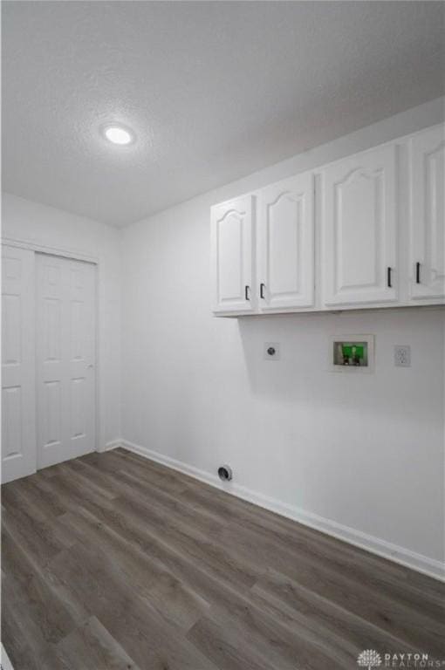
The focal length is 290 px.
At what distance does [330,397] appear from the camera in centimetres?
198

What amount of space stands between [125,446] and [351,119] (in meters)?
3.74

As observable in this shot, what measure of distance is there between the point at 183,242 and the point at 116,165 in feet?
2.80

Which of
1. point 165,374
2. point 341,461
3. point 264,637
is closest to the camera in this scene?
point 264,637

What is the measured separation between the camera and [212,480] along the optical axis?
2629 mm

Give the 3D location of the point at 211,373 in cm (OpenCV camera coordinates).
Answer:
(-10, 35, 264)

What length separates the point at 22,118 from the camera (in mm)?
1728

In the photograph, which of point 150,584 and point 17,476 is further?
point 17,476

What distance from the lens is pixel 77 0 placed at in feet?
3.69

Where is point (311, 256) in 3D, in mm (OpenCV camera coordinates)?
(522, -466, 1712)

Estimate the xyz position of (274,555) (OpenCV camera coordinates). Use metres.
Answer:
(0.32, 1.36, 1.79)

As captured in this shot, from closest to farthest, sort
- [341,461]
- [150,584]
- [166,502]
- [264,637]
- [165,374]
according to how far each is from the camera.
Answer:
[264,637] < [150,584] < [341,461] < [166,502] < [165,374]

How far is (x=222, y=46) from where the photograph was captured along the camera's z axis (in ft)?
4.31

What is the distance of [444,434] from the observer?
63.2 inches

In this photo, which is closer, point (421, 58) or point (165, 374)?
point (421, 58)

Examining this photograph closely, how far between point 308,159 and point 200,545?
2.73 m

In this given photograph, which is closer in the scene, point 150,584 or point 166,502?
point 150,584

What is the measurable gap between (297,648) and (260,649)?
159 millimetres

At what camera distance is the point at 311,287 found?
1713 mm

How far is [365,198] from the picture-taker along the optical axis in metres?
1.52

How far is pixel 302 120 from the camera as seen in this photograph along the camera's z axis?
1.77 metres

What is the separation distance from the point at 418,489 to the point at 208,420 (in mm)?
1611

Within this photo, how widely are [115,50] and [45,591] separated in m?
2.70
